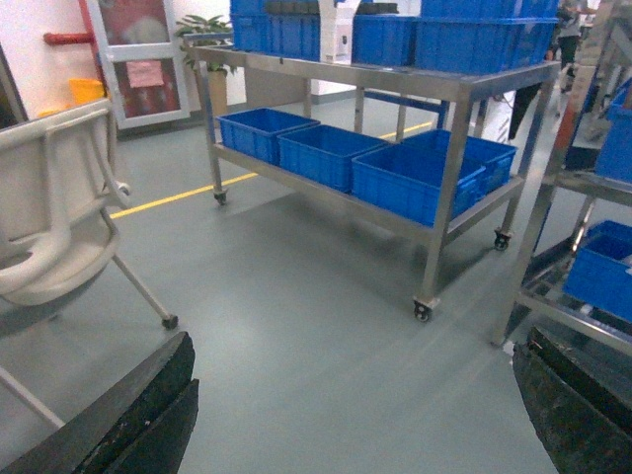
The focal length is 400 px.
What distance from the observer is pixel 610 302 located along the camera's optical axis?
4.035 feet

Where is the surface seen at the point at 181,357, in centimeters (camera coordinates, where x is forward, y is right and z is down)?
(9.2, -3.3, 2.5)

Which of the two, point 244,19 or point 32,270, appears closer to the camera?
point 32,270

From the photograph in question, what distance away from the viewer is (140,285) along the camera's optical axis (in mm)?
1431

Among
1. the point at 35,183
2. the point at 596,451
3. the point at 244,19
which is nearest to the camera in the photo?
the point at 596,451

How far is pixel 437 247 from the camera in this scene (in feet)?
4.541

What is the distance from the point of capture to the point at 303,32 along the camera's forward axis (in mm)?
1629

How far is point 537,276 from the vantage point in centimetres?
145.6

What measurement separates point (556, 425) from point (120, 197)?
3.981 ft

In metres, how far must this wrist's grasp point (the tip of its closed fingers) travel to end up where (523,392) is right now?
0.046

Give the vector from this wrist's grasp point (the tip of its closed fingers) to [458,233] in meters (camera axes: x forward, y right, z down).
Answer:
(1.378, 0.485, -0.076)

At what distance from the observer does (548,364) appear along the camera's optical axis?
0.293ft

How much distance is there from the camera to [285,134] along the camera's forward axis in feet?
6.341

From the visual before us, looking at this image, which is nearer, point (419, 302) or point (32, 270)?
point (32, 270)

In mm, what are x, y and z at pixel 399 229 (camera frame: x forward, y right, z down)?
(1485, 275, -68)

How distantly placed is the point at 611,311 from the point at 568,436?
1.431 meters

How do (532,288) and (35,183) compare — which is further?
(532,288)

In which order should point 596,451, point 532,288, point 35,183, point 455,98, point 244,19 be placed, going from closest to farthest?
point 596,451 → point 35,183 → point 455,98 → point 532,288 → point 244,19

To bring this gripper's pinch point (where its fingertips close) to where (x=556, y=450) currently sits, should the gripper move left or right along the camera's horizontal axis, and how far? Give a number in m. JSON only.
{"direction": "right", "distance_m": 0.042}

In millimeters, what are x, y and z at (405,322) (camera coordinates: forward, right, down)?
(1568, 314, 293)

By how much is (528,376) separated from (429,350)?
1.430m

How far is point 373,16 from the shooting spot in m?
1.491

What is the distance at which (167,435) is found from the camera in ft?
0.284

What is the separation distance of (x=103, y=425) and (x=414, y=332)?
153.1 centimetres

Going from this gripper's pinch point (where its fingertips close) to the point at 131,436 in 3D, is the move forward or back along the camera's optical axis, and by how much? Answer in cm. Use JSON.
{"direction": "back", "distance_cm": 2.4}

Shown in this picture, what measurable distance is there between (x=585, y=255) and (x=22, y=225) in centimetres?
151.5
